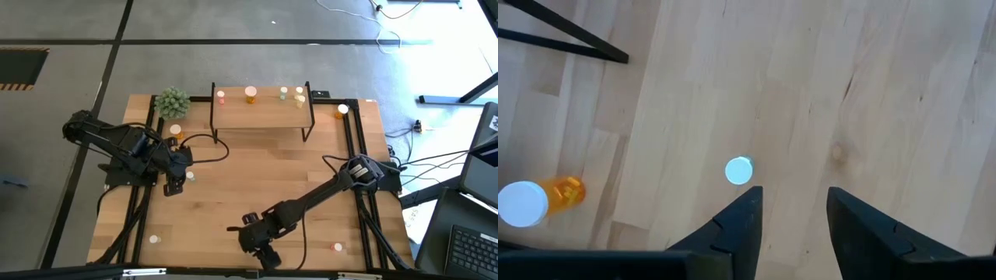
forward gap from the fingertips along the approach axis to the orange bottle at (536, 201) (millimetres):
138
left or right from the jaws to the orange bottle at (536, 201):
left
